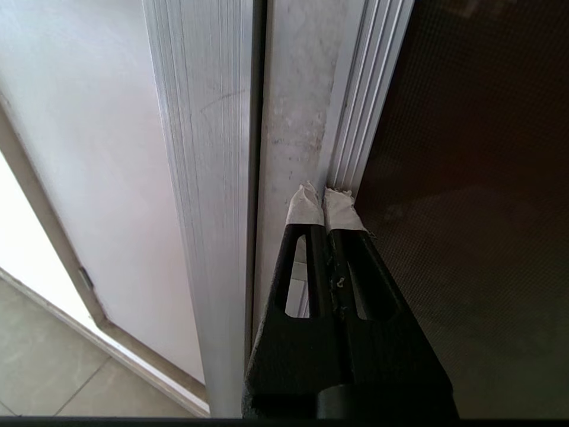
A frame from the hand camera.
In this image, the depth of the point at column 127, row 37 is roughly 374mm.
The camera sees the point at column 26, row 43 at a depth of 449mm.
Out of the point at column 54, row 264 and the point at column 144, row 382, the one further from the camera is the point at column 144, row 382.
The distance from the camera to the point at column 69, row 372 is 1308mm.
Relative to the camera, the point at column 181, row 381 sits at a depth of 1142mm.
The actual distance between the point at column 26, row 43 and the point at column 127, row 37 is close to 170mm.
